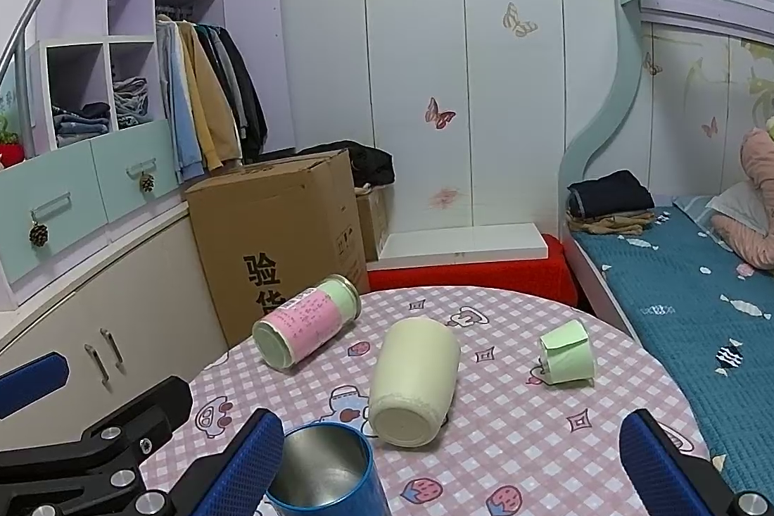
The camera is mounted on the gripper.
Operator: Were the wrist camera rolled upside down about its lens axis, would the cream cup @ <414, 380> show up to the right or left of the small green cup @ <568, 359>?
A. right
B. left
Robot: A. right
Operator: In pixel coordinates, is x of the small green cup @ <568, 359> minus x of the pink-labelled green cup @ <305, 327> positive or negative?
A. negative
B. positive
Robot: B. positive
Operator: Suppose we store range-from-camera for the small green cup @ <568, 359> and the blue metal cup @ <336, 510>. Which gets the minimum of the two ranges, the blue metal cup @ <336, 510> or the small green cup @ <568, 359>?
A. the small green cup
B. the blue metal cup
Robot: B. the blue metal cup
Operator: Treating the image as a 2D array with row 0 at the bottom, is the blue metal cup @ <336, 510> in a higher-numbered row than the small green cup @ <568, 359>?
A. yes
B. no
Robot: B. no
Operator: If this picture were rotated 90 degrees clockwise, which of the blue metal cup @ <336, 510> or the cream cup @ <414, 380> would be further left?
A. the cream cup
B. the blue metal cup
Robot: B. the blue metal cup
